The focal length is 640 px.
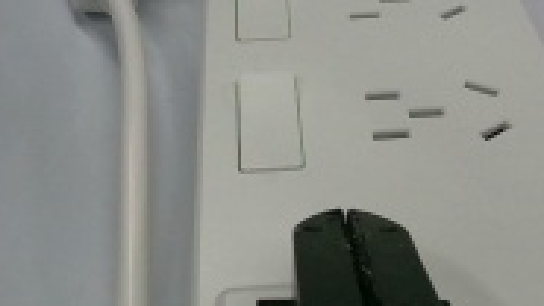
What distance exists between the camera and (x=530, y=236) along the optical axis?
0.119m

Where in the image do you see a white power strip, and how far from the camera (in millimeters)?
(433,169), 132 millimeters

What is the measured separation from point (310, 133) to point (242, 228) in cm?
2.9

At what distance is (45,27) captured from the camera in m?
0.217

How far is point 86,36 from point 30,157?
0.053 m

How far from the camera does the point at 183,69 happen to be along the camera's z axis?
0.653 feet

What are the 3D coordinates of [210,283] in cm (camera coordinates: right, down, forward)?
(-1.1, 2.4, 11.5)

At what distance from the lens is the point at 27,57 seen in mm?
207

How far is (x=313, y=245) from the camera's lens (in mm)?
93

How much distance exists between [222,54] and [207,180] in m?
0.041

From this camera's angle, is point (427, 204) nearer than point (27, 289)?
Yes

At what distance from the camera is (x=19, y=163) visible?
175mm

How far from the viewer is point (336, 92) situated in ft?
0.492

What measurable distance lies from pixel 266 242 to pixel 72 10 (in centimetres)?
13.8

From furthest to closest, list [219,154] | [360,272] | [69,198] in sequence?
[69,198], [219,154], [360,272]

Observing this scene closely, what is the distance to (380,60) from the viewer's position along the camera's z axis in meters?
0.157

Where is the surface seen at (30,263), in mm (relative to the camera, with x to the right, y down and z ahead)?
(-57, 26, 151)

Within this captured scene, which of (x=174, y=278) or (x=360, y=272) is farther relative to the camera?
(x=174, y=278)
